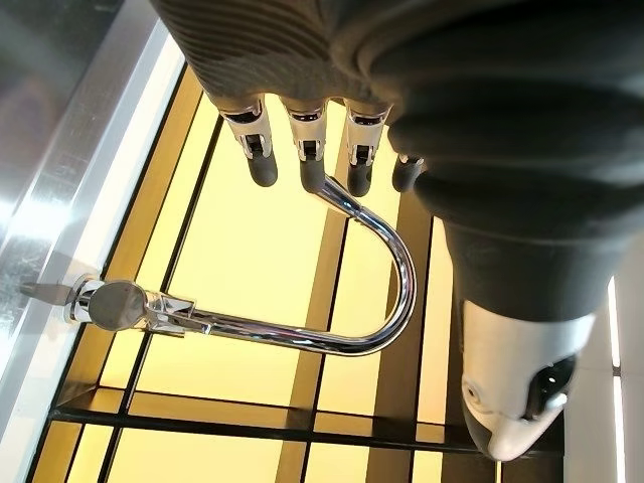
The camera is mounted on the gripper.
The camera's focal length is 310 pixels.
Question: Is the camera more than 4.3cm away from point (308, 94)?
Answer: Yes.

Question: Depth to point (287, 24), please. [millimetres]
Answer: About 64mm.

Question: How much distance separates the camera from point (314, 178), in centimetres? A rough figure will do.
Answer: About 17cm.

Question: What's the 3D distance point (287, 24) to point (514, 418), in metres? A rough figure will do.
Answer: About 0.10m.

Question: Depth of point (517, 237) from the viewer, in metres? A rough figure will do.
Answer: About 0.05m.

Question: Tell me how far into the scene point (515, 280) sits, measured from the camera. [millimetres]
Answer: About 62mm.

